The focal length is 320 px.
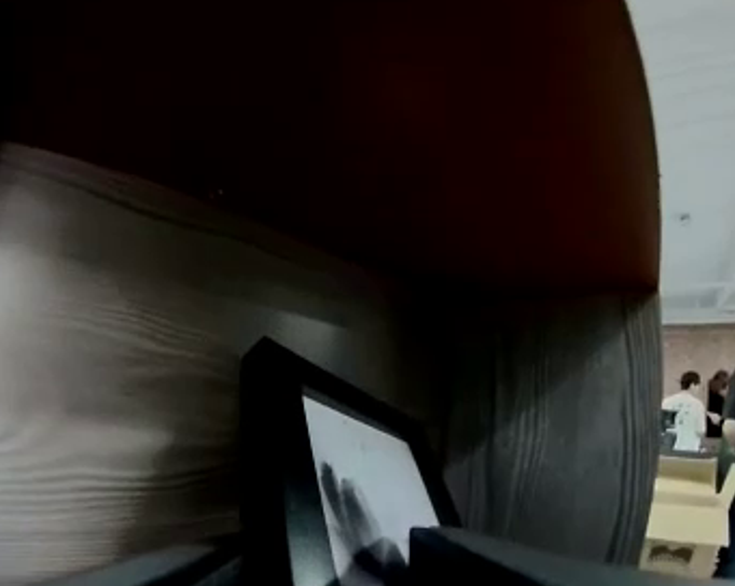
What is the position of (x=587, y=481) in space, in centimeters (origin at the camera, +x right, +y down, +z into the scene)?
(12.2, 9.4, 13.8)

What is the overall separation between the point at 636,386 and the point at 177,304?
0.215 m

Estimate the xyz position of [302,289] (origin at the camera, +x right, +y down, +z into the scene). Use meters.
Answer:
(-0.029, -0.002, 0.148)

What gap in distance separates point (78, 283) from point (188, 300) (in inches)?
1.49

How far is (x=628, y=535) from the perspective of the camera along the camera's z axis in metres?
0.112

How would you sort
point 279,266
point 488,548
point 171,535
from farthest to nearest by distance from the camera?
1. point 279,266
2. point 171,535
3. point 488,548

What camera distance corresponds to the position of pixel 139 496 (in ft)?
0.260

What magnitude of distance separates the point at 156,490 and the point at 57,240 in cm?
9.0

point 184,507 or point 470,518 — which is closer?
point 184,507

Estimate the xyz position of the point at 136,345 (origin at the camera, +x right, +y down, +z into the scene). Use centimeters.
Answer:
(-7.6, 1.4, 9.3)

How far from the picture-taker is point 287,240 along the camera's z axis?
148 millimetres

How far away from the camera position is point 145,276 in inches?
3.92

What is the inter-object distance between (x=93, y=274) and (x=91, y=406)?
0.042m

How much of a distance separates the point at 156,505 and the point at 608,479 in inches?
8.30

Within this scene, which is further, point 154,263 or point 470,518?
point 470,518

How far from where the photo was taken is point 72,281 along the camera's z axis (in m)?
0.082

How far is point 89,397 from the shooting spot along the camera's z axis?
0.255ft

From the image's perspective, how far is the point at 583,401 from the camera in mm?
156

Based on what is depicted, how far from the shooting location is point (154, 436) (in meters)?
0.089

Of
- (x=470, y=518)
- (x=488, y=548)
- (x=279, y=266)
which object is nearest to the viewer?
(x=488, y=548)

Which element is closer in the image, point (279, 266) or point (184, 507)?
point (184, 507)

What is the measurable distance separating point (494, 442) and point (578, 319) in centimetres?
9.0

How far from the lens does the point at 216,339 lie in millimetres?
114
